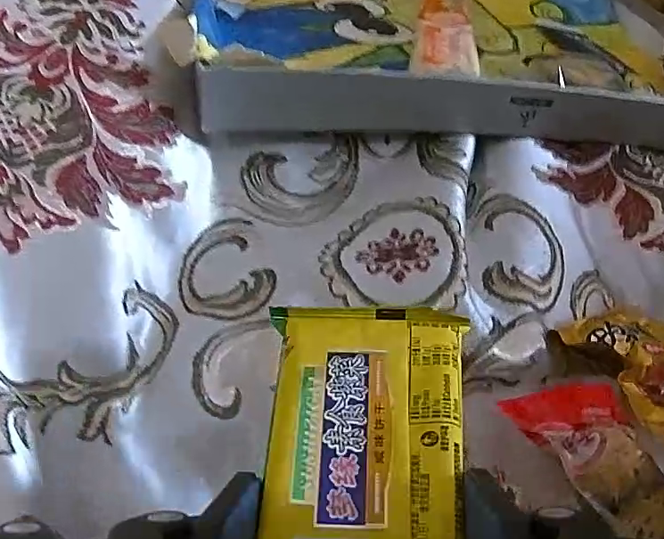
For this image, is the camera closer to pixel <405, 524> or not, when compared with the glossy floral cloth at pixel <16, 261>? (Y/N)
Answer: Y
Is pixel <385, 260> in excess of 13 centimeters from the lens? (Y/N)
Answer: Y
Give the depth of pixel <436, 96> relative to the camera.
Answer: 32 centimeters
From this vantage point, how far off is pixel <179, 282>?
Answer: 29 centimeters
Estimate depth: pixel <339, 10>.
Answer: 46 centimeters
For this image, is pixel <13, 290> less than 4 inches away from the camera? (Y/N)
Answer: N
